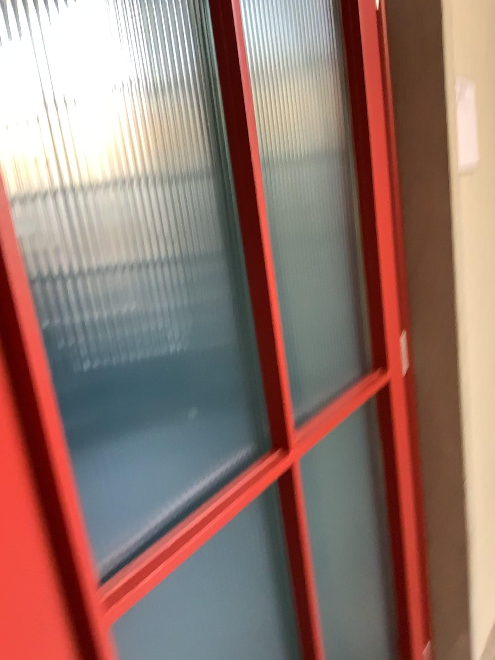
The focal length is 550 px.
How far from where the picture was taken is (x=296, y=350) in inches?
52.7

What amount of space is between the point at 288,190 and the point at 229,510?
0.88 meters

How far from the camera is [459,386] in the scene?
1.35 meters

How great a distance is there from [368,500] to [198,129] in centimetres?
94

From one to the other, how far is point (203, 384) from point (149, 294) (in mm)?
156

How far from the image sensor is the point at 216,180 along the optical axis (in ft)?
2.62

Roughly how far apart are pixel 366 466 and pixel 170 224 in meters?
0.82

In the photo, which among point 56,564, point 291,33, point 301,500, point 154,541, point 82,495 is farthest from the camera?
point 291,33

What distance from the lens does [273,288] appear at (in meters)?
0.84

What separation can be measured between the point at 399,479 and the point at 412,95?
2.78 ft

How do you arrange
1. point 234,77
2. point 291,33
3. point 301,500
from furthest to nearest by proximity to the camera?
point 291,33, point 301,500, point 234,77

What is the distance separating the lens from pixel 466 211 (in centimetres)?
152

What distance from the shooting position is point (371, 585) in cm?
130

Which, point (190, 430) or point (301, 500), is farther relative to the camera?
point (301, 500)

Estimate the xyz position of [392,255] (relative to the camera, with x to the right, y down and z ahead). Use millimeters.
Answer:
(313, -159, 1207)

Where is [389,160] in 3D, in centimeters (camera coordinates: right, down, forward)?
(31, -37, 122)

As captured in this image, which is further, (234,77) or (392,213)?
(392,213)

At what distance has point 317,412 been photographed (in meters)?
1.01

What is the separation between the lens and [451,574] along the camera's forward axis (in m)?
1.46

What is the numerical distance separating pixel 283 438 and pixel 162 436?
0.74 ft

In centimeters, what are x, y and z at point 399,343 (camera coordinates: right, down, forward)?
(34, 3, 124)

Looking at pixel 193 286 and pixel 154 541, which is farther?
pixel 193 286

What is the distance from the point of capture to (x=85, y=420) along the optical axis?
2.02 feet
